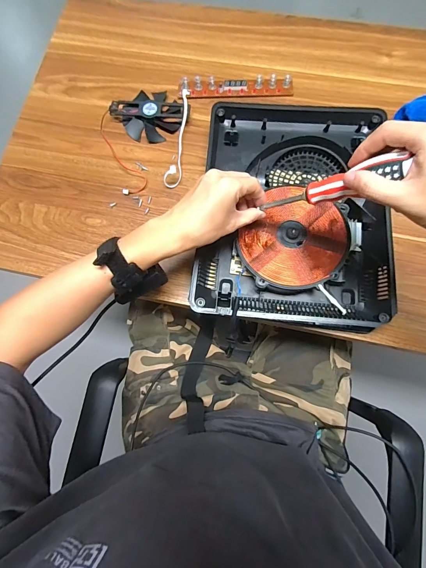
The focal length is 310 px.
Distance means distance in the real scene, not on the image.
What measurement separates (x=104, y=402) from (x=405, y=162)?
0.542m

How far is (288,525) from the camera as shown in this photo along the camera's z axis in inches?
11.32

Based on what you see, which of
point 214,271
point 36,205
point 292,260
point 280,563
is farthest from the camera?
point 36,205

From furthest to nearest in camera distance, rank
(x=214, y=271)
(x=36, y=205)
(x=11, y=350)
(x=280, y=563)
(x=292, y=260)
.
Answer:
1. (x=36, y=205)
2. (x=214, y=271)
3. (x=292, y=260)
4. (x=11, y=350)
5. (x=280, y=563)

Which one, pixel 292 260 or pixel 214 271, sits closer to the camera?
pixel 292 260

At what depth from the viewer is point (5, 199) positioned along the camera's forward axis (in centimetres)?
54.2

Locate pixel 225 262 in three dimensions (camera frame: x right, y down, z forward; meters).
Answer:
(0.019, -0.032, 0.471)

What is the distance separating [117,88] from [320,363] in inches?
25.93

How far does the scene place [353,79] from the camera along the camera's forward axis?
0.570 meters

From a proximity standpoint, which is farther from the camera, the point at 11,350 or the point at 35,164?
the point at 35,164

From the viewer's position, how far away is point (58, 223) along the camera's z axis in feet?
1.714

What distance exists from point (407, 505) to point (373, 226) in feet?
1.361

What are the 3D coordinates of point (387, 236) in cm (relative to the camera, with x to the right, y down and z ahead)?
(24.4, -6.7, 43.4)

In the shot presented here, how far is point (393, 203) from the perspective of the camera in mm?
262

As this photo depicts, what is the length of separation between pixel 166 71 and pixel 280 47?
8.76 inches

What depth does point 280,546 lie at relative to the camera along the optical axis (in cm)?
26.3

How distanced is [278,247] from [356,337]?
0.179 m

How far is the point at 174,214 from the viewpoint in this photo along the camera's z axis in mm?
362

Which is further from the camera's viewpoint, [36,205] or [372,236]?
[36,205]

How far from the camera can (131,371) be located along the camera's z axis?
62.1 centimetres

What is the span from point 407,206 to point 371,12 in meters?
2.486

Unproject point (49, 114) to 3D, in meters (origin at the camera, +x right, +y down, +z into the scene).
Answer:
(-0.302, -0.313, 0.573)

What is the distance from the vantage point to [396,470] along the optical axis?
48.0 centimetres
